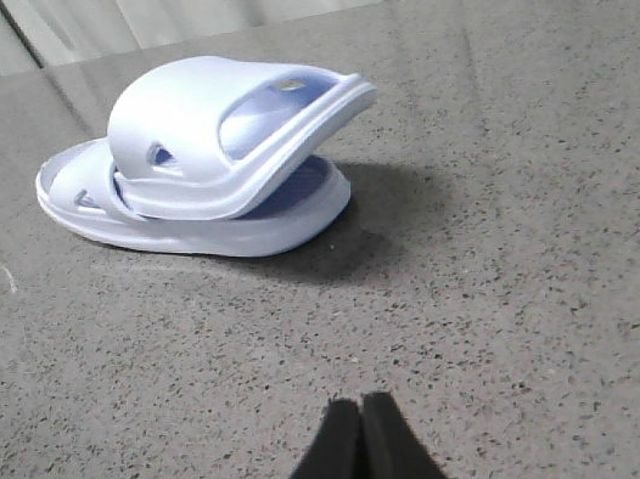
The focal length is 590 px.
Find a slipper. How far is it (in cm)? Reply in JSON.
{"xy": [205, 167], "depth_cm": 26.4}
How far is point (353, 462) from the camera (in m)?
0.088
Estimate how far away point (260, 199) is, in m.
0.262
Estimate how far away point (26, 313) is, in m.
0.372
